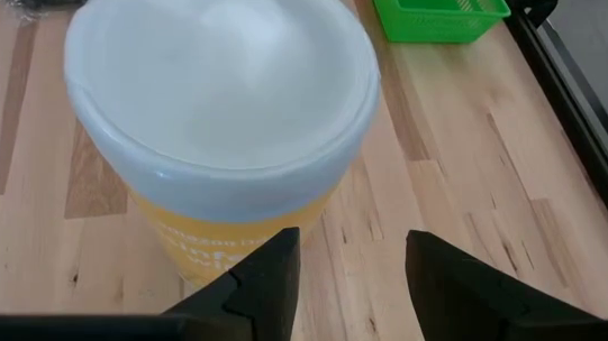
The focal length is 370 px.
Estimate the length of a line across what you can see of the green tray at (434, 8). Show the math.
Real size ≈ 16.0 cm
Endpoints: (377, 8), (508, 8)
Apparent size = 508 - 377 = 131 px
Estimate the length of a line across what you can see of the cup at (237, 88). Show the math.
Real size ≈ 10.4 cm
Endpoints: (114, 170), (351, 13)
Apparent size = √((351 - 114)² + (170 - 13)²) = 284 px
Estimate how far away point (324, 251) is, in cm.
31.9
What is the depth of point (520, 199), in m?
0.388
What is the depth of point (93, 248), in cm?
28.4
